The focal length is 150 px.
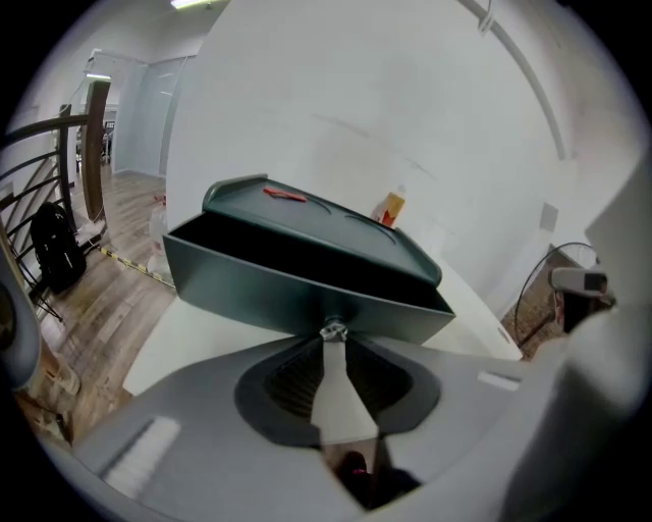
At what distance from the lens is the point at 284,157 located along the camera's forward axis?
464 mm

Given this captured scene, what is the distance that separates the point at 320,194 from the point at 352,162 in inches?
6.44

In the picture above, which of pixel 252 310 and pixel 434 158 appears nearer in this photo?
pixel 252 310

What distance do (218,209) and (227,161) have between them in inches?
21.40

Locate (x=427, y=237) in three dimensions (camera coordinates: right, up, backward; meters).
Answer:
(0.477, 0.111, -0.659)

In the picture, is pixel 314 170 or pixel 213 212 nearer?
pixel 213 212

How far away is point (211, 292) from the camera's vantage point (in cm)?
10.7

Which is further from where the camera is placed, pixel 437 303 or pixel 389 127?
pixel 389 127

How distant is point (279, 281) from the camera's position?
0.101 meters

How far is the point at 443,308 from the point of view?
0.477 feet

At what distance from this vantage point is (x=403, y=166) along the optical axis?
491 millimetres

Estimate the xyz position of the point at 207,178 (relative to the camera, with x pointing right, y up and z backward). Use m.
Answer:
(-0.476, 0.320, -0.470)

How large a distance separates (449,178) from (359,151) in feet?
1.360

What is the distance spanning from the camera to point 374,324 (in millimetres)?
128

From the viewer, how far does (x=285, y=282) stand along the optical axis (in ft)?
0.335

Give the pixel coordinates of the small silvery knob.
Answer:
[334,328]

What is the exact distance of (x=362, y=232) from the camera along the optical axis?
180 millimetres

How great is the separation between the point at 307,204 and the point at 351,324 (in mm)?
148
